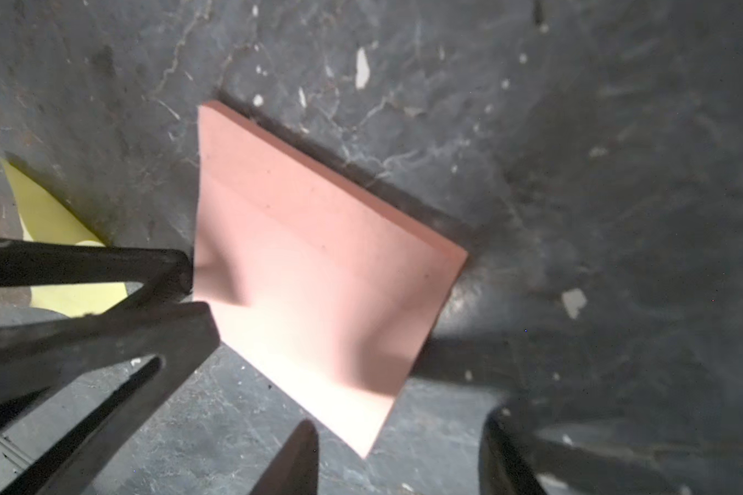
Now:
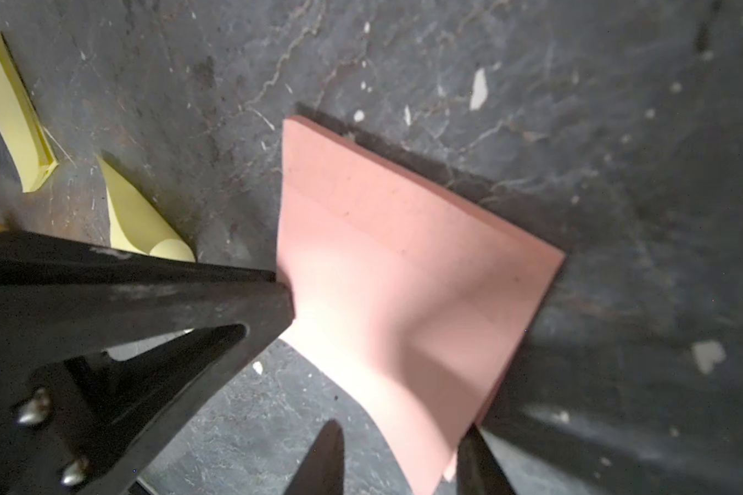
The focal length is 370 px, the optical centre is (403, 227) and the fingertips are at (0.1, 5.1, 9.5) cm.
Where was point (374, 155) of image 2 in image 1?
[277, 139]
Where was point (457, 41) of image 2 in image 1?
[337, 22]
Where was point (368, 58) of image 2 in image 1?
[260, 42]
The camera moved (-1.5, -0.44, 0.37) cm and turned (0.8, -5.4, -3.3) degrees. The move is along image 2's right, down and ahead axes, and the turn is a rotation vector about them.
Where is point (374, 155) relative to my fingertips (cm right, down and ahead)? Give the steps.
In image 1: (277, 139)
Lens distortion: small
With the camera's turn undone = (277, 139) rotated by (-0.8, 5.4, 3.3) degrees = (320, 141)
Parallax in x = 320 - 374 = -54 px
Pixels from centre = 320 - 403 = -83 px
Depth = (focal length * move right - pixels from centre * move ahead) / parallax = (370 * (-1.5) - (-83) * 0.37) / (-54) = (-555 - (-30.71)) / (-54) = -524.29 / (-54) = 9.7 cm
Right of the camera = (x - centre x) * depth / focal length = (374 - 403) * 9.7 / 370 = -0.8 cm
Down from the camera = (y - centre y) * depth / focal length = (155 - 227) * 9.7 / 370 = -1.9 cm
From the fingertips = (right, down, depth) - fingertips = (-0.8, -1.9, 9.7) - (0.1, 5.1, 9.5) = (-0.9, -7.0, 0.2) cm
Between the fingers? no
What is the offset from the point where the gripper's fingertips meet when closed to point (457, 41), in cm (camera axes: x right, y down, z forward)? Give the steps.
In image 1: (337, 22)
Lens distortion: small
With the camera's turn undone = (337, 22) rotated by (-0.8, 5.4, 3.3) degrees = (384, 28)
Parallax in x = 384 - 457 = -73 px
Pixels from centre = 384 - 403 = -19 px
Depth = (focal length * move right - pixels from centre * move ahead) / parallax = (370 * (-1.5) - (-19) * 0.37) / (-73) = (-555 - (-7.03)) / (-73) = -547.97 / (-73) = 7.5 cm
Right of the camera ~ 1.1 cm
Down from the camera ~ -3.5 cm
From the fingertips = (right, down, depth) - fingertips = (1.1, -3.5, 7.5) - (0.1, 5.1, 9.5) = (1.0, -8.6, -2.0) cm
Between the fingers? no
